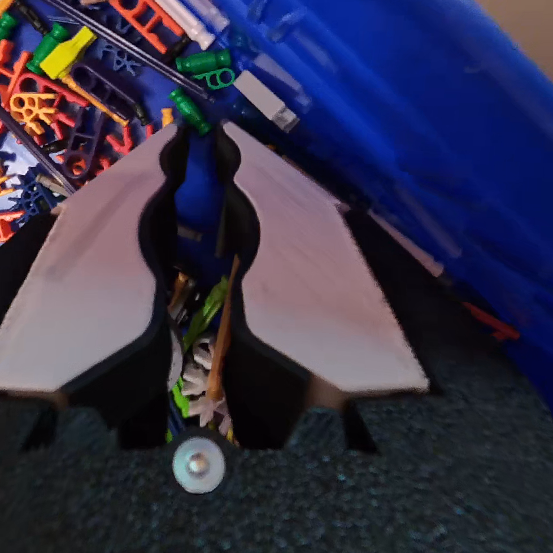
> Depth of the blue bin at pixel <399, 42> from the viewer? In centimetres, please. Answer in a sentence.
The camera sees the blue bin at pixel <399, 42> at a depth of 5.8 cm.
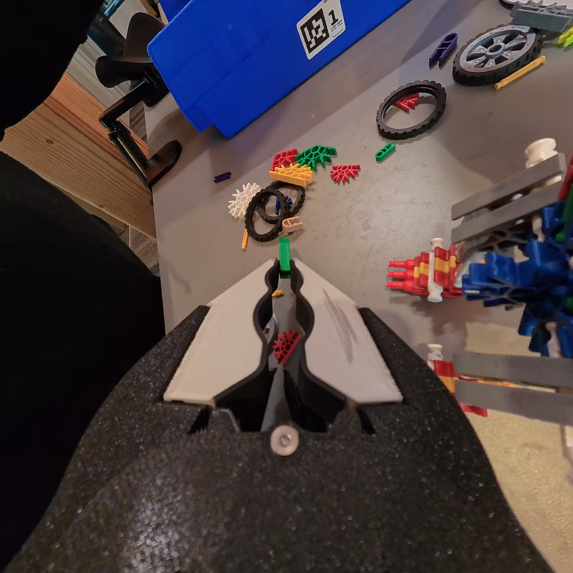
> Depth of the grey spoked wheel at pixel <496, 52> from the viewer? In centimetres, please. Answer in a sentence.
The camera sees the grey spoked wheel at pixel <496, 52> at a depth of 15.7 cm.
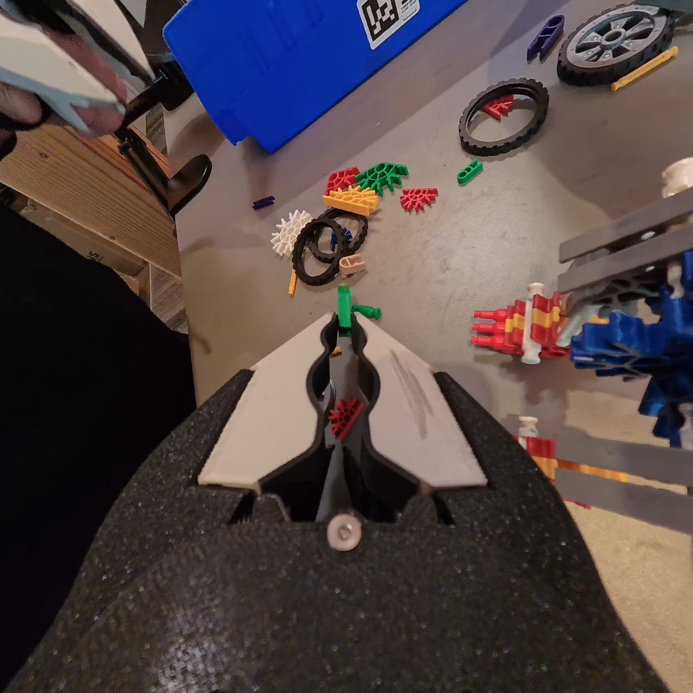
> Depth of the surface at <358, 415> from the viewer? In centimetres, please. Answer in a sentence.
The camera sees the surface at <358, 415> at a depth of 15.5 cm.
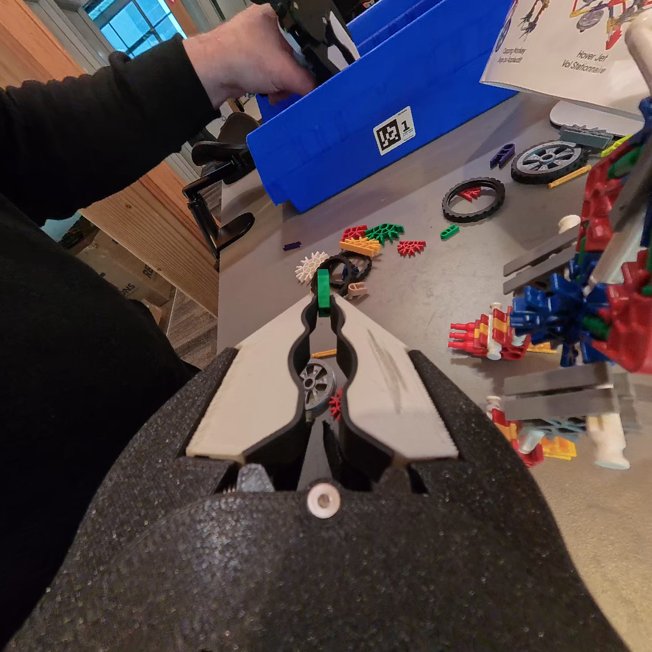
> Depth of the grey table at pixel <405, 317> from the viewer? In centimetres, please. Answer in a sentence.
The camera sees the grey table at pixel <405, 317> at a depth of 19.5 cm.
